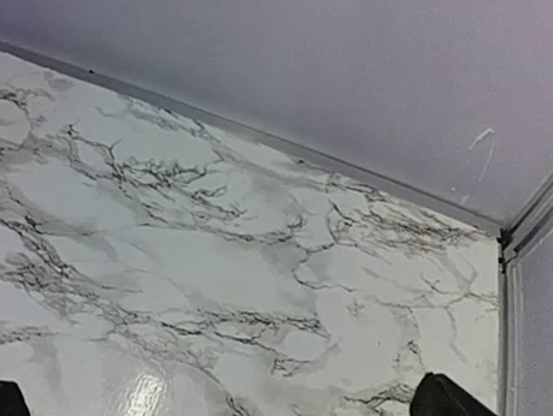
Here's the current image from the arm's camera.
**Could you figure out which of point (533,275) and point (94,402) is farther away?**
Point (533,275).

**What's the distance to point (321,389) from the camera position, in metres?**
Around 0.351 meters.

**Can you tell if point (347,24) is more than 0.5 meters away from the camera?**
No.

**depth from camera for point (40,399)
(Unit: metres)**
Around 0.290 meters.

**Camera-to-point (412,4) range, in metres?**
Around 0.388 meters.

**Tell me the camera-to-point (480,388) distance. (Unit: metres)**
Around 0.382 meters.

